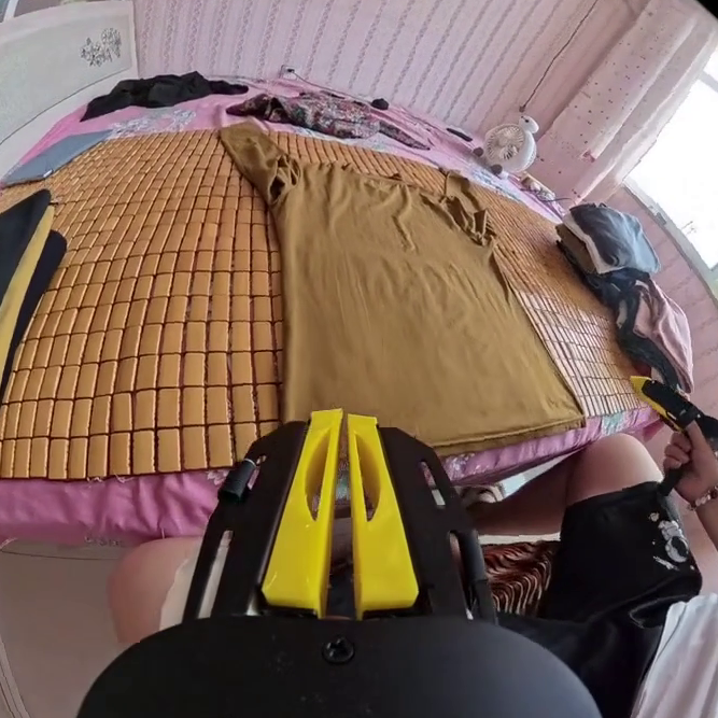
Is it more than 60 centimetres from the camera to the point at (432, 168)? yes
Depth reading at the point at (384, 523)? approximately 7.1 centimetres
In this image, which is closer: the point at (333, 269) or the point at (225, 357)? the point at (225, 357)
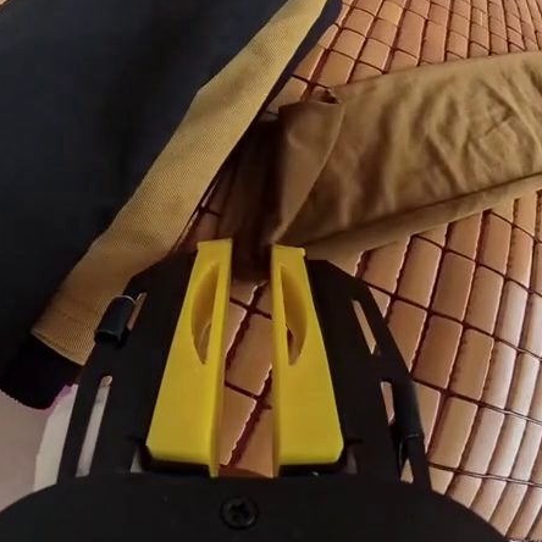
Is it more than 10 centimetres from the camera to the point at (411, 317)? yes
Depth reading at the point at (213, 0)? approximately 12.1 centimetres
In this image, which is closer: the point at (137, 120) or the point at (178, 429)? the point at (178, 429)
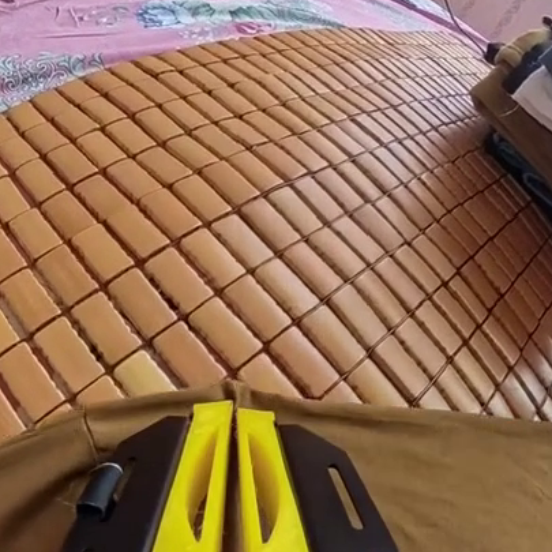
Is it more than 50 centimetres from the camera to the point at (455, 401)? no
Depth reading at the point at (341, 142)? approximately 30.7 centimetres
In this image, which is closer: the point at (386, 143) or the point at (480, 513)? the point at (480, 513)
